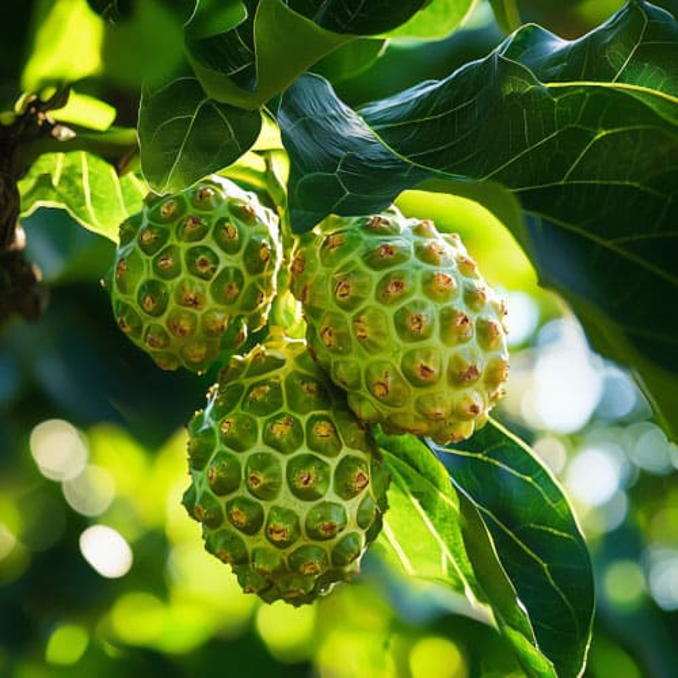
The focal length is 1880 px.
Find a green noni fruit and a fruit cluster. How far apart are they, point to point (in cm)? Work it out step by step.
Green noni fruit: at (284, 475), depth ≈ 50.5 cm
Fruit cluster: at (312, 384), depth ≈ 51.5 cm
Offset in the image plane ≈ 2.5 cm
Depth offset = 51.5 - 50.5 = 1.0 cm
Total distance = sqrt(offset in the image plane^2 + depth offset^2) = sqrt(2.5^2 + 1.0^2) = 2.7 cm
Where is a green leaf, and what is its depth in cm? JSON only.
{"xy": [423, 517], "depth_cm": 57.3}
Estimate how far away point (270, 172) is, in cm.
55.7
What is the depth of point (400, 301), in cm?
49.1
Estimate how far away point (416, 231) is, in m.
0.510
